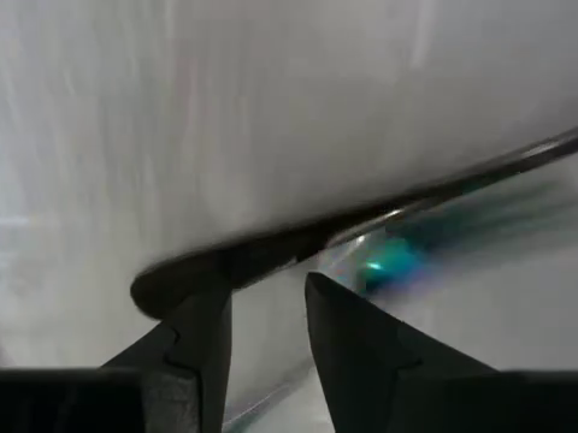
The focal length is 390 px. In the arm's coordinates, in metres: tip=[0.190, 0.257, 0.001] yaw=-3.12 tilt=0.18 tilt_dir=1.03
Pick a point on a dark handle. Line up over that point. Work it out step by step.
Dark handle: at (206, 267)
Spot straight below the gripper: (270, 284)
Error right in the image ≈ -0.018 m
Error up in the image ≈ 0.006 m
Image right, in the arm's axes = (cos(yaw), sin(yaw)) = (cos(-3.12), sin(-3.12)) = (-1.000, -0.022)
Image up, in the arm's axes = (-sin(yaw), cos(yaw)) = (0.022, -1.000)
Move = error right · image right + error up · image up = -0.018 · (-1.000, -0.022) + 0.006 · (0.022, -1.000) = (0.018, -0.006) m
Target = tip + move = (0.190, 0.257) + (0.018, -0.006) = (0.208, 0.251) m
Distance to move = √(0.018² + (-0.006)²) = 0.019 m
Lined up already (within 0.02 m)? 0.019 < 0.02, so yes
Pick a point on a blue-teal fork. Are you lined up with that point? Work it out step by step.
Blue-teal fork: at (394, 260)
Spot straight below the gripper: (270, 284)
Error right in the image ≈ 0.033 m
Error up in the image ≈ 0.009 m
Image right, in the arm's axes = (cos(yaw), sin(yaw)) = (cos(-3.12), sin(-3.12)) = (-1.000, -0.022)
Image up, in the arm's axes = (-sin(yaw), cos(yaw)) = (0.022, -1.000)
Move = error right · image right + error up · image up = 0.033 · (-1.000, -0.022) + 0.009 · (0.022, -1.000) = (-0.033, -0.010) m
Target = tip + move = (0.190, 0.257) + (-0.033, -0.010) = (0.157, 0.247) m
Distance to move = √((-0.033)² + (-0.010)²) = 0.034 m
Lined up (within 0.02 m)? 0.034 ≥ 0.02, so no
